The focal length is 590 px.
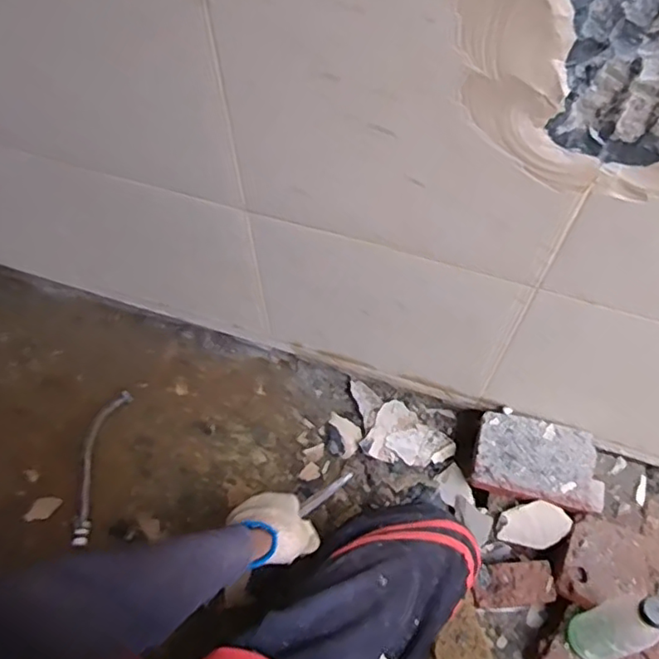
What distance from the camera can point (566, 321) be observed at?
634 millimetres

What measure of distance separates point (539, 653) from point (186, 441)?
0.569 m

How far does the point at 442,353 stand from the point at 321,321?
17.2 cm

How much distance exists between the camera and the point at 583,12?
1.266ft

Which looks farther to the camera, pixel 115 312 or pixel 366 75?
pixel 115 312

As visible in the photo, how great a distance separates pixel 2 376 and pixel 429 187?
76.3 cm

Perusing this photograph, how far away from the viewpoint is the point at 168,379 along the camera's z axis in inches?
37.27

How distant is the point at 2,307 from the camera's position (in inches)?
39.79

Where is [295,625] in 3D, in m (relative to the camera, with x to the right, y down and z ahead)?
(-0.033, 0.287, 0.570)

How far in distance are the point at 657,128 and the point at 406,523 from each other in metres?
0.496

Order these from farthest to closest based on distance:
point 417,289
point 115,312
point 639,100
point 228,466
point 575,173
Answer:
point 115,312, point 228,466, point 417,289, point 575,173, point 639,100

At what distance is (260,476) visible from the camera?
34.89 inches

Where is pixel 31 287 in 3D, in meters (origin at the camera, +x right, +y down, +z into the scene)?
(-0.525, -0.074, 1.038)

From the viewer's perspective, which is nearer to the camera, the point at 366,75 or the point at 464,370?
the point at 366,75

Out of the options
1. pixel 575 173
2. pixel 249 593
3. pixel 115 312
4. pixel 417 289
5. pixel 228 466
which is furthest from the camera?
pixel 115 312

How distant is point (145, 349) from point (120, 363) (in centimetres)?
4.6

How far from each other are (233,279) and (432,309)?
0.941 ft

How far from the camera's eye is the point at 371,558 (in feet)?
2.108

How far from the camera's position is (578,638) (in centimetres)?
71.7

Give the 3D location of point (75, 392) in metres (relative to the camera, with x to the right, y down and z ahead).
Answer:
(-0.414, 0.103, 0.957)

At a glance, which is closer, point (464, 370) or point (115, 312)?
point (464, 370)

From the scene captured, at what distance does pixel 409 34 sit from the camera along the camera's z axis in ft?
1.384

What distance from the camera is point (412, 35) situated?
0.422 meters
